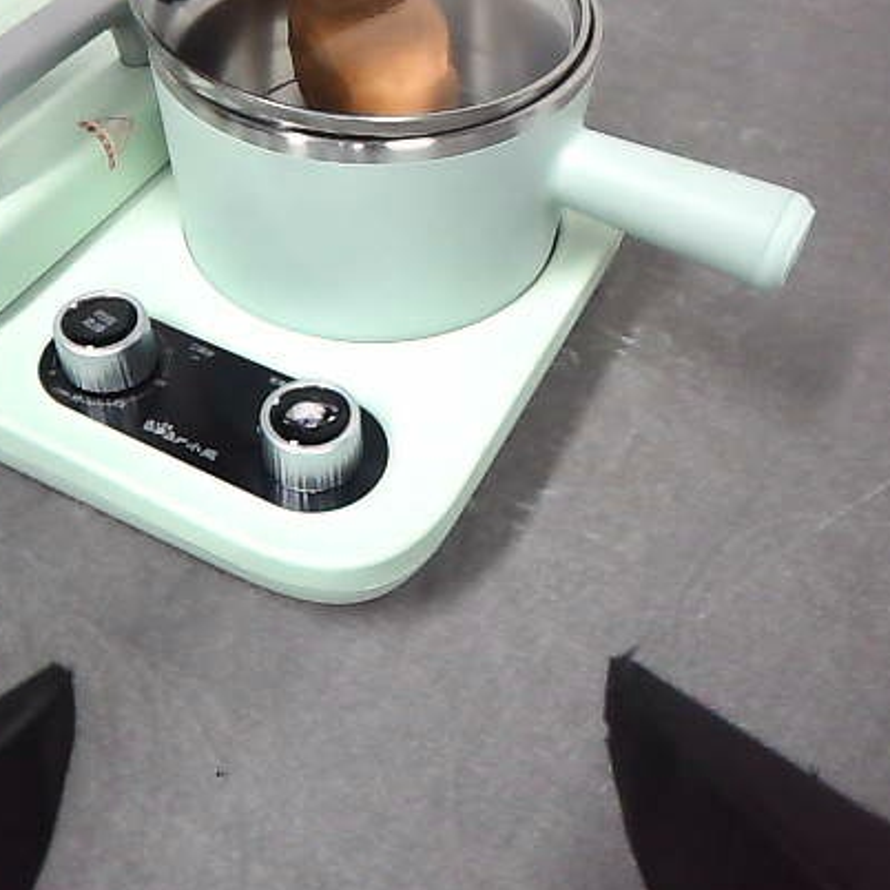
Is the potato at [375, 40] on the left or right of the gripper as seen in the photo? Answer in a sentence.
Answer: In the photo, the potato at [375, 40] is found to the right of the gripper.
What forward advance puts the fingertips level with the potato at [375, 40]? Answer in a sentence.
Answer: The forward distance from the fingertips along the approach axis to the potato at [375, 40] is 26.8 centimeters.
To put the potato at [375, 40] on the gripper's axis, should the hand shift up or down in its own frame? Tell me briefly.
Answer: Shift up.
